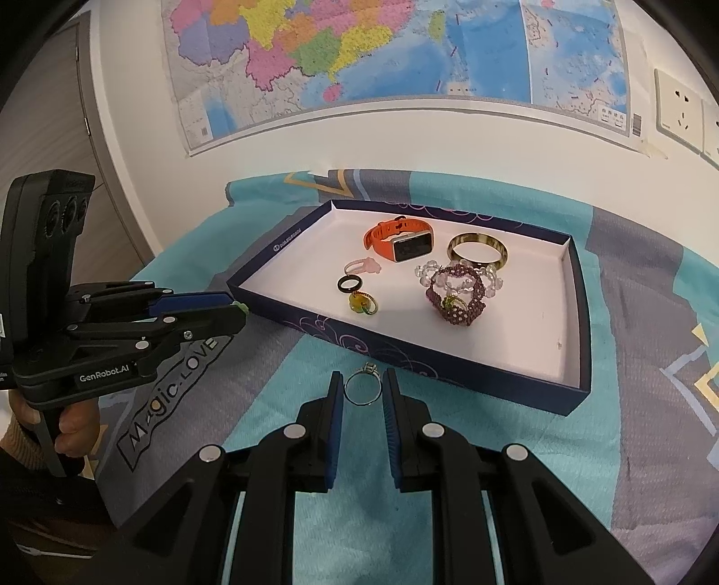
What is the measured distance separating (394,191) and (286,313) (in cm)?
25.8

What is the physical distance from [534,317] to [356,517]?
19.2cm

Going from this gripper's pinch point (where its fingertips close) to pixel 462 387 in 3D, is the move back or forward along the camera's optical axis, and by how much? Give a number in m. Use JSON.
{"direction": "forward", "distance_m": 0.035}

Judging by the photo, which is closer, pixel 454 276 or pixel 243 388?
pixel 243 388

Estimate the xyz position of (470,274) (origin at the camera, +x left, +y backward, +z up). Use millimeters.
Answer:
(-93, -219, 31)

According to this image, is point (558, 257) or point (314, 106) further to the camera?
point (314, 106)

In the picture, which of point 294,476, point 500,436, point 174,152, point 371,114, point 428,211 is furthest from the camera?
point 174,152

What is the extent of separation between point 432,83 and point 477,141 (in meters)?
0.097

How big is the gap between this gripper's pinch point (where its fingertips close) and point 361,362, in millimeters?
63

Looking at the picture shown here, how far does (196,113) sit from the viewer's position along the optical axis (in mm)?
448

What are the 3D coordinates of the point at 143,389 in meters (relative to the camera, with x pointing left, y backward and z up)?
(0.207, -0.193, -0.074)

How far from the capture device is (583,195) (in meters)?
0.241

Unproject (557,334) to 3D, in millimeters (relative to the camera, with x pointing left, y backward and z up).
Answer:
(-153, -176, -18)

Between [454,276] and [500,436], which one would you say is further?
[454,276]

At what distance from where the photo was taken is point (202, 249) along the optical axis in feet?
1.245

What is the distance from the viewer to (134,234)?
985mm

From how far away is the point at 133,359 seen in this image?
88 millimetres

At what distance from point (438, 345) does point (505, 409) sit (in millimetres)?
66

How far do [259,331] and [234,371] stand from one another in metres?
0.044

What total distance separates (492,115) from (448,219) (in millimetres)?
155

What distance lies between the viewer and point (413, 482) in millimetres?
63

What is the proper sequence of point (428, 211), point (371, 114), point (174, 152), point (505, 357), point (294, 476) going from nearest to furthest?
point (294, 476) → point (505, 357) → point (428, 211) → point (371, 114) → point (174, 152)

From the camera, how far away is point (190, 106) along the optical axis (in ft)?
1.437

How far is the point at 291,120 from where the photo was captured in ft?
1.247

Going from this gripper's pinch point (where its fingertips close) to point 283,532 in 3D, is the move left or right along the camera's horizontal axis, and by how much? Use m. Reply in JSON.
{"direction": "left", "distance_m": 0.017}

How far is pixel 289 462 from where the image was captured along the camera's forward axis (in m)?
0.064

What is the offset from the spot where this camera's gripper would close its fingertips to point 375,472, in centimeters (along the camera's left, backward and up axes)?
(-0.7, -0.6, -5.4)
